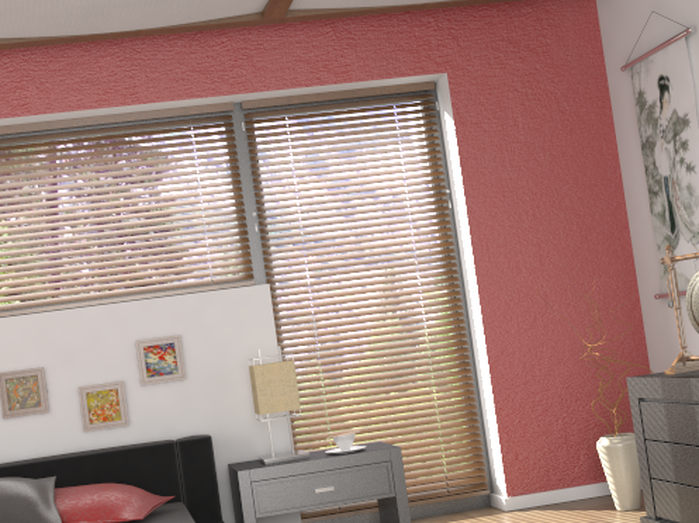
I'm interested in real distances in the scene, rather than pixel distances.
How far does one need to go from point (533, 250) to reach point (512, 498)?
1179 millimetres

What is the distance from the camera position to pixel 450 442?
604 centimetres

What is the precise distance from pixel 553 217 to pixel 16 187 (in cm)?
256

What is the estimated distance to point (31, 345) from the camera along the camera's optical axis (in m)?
5.43

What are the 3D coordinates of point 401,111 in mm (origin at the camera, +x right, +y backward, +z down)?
(253, -6158, -734)

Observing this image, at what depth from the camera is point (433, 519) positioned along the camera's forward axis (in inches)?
233

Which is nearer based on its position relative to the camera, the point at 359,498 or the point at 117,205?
the point at 359,498

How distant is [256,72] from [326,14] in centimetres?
45

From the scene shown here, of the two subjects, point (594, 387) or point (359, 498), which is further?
point (594, 387)

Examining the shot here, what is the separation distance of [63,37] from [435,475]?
2.69 meters

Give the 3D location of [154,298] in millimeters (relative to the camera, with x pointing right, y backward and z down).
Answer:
(-877, -5558, 167)

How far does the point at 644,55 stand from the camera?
569cm

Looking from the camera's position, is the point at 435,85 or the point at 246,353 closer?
the point at 246,353

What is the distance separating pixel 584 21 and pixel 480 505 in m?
2.41

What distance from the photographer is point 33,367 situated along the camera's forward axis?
5425mm

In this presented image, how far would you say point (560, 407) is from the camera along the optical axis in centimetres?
599

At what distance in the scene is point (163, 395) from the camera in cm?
553

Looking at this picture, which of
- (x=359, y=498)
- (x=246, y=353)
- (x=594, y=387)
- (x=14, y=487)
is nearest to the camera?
(x=14, y=487)

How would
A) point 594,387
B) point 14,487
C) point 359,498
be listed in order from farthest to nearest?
point 594,387, point 359,498, point 14,487

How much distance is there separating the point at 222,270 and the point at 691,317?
2204 millimetres

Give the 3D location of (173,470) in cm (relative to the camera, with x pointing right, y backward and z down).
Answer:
(-76, -532, 90)

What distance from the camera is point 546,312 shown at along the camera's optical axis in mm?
6016

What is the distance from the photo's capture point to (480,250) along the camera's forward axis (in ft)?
19.6
